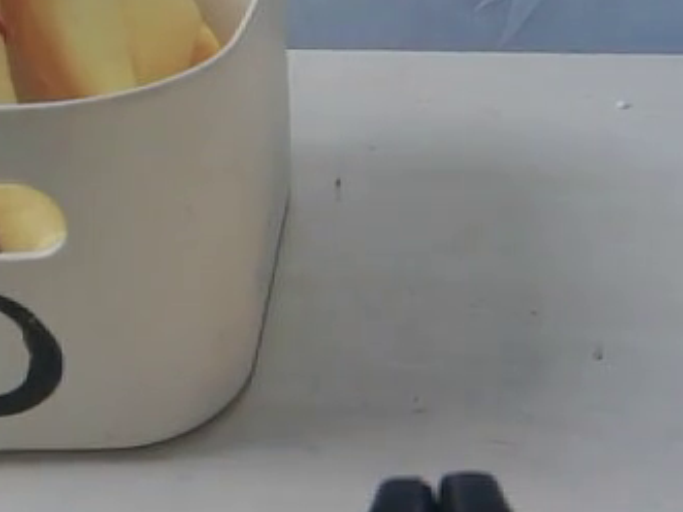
please estimate depth for the spot at 149,38
42.5 centimeters

If you measured from the camera, would the spot at 213,356 or the spot at 636,162 be closer?
the spot at 213,356

Could you figure out which of the spot at 605,490 and the spot at 618,155 is farther away?
the spot at 618,155

More than 18 centimeters between the camera and the spot at 578,385? Reply YES or NO.
YES

